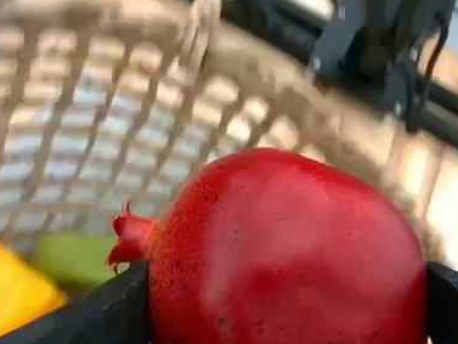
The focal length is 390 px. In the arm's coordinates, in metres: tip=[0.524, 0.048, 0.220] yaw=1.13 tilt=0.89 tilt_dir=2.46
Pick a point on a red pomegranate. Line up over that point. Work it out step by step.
Red pomegranate: pixel (287, 286)
Where the gripper would land: (294, 276)
Gap right in the picture ≈ -0.010 m
Gap up in the picture ≈ -0.009 m
Picture right, in the arm's axes = (cos(yaw), sin(yaw)) = (cos(1.13), sin(1.13)) = (0.427, 0.904)
Picture up, in the arm's axes = (-sin(yaw), cos(yaw)) = (-0.904, 0.427)
Move = gap right × picture right + gap up × picture up = -0.010 × (0.427, 0.904) + (-0.009) × (-0.904, 0.427) = (0.004, -0.013) m
Goal = tip + move = (0.524, 0.048) + (0.004, -0.013) = (0.528, 0.035) m
Length of the move = √(0.004² + (-0.013)²) = 0.014 m
Already lined up (within 0.02 m)? 0.014 < 0.02, so yes
